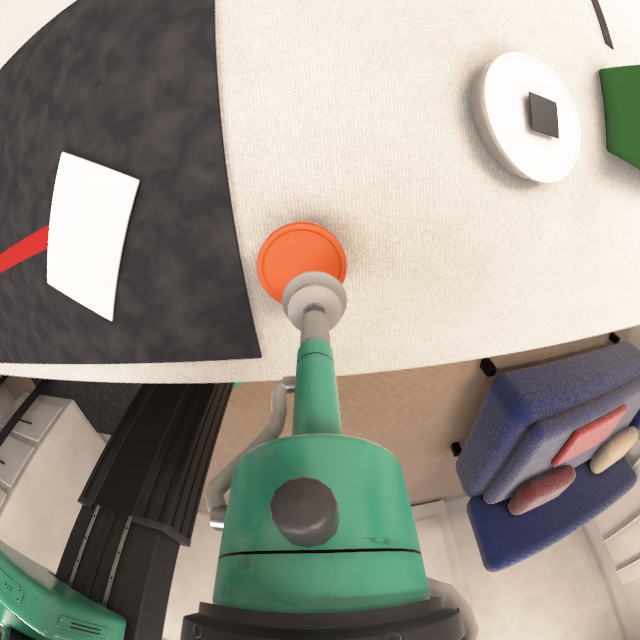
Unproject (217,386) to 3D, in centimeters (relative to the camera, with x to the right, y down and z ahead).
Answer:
(-30.4, 19.7, 77.0)

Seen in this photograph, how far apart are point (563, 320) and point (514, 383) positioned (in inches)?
35.05

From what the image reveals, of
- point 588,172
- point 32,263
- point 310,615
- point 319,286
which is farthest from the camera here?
point 32,263

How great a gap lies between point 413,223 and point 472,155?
0.12 m

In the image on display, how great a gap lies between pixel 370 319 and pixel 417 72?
32.0cm

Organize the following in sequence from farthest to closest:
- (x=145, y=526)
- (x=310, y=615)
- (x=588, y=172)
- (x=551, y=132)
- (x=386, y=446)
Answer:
(x=386, y=446), (x=145, y=526), (x=588, y=172), (x=551, y=132), (x=310, y=615)

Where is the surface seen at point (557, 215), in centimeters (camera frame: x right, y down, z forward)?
(35.3, -15.5, 28.4)

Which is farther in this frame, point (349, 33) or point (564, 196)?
point (564, 196)

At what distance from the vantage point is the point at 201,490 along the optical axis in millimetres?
541

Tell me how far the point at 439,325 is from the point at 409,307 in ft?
0.19

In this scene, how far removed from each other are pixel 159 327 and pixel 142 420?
17.65 inches

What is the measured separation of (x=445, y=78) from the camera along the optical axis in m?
0.21

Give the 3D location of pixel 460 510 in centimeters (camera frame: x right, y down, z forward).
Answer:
(141.8, 192.2, 208.4)

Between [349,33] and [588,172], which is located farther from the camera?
[588,172]

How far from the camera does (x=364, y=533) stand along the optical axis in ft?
0.14

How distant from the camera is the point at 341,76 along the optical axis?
0.713 feet

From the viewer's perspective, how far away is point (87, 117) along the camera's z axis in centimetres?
20.1

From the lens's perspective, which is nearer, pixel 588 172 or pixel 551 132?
pixel 551 132

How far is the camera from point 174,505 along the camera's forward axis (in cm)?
41.7

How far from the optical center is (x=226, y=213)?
0.29m

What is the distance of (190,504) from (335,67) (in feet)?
2.60

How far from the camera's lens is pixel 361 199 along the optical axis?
0.29m

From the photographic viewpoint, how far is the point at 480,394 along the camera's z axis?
145.9 centimetres
